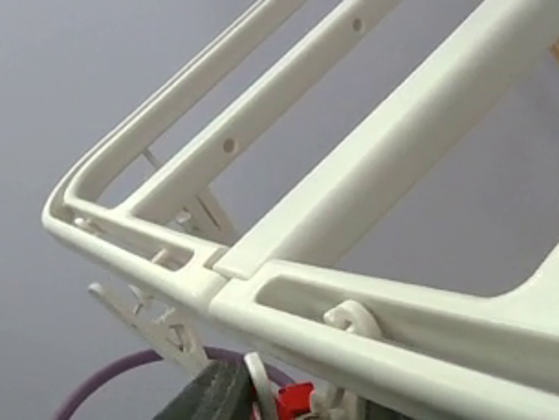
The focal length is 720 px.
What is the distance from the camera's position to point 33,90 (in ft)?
2.25

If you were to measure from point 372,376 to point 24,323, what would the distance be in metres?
0.72

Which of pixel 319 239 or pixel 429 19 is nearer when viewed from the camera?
pixel 319 239

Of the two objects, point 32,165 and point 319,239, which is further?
point 32,165

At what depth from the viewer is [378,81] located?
62.1 cm

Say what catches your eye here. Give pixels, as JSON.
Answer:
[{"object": "white hanger", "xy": [554, 354]}]

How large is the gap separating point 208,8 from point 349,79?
13.3 centimetres

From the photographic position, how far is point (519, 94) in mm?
623

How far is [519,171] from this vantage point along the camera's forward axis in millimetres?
639

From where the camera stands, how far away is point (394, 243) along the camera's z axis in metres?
0.69

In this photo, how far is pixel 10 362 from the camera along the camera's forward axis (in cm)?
78.8

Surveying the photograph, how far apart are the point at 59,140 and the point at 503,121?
40.6cm

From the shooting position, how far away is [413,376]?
0.10m

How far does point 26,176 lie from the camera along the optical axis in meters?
0.71

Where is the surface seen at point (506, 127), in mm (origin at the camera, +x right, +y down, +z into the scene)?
(199, -72, 632)

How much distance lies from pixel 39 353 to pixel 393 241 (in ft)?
1.30

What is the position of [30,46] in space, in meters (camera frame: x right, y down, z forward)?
(-0.224, -0.146, 0.673)
